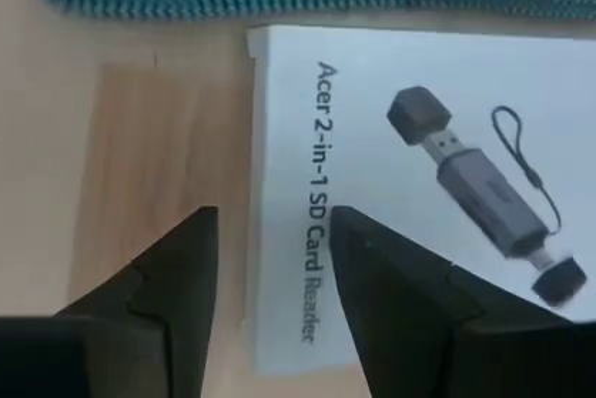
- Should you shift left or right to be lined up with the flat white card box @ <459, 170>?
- Right.
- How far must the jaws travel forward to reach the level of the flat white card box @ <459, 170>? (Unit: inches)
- About 0.4 in.
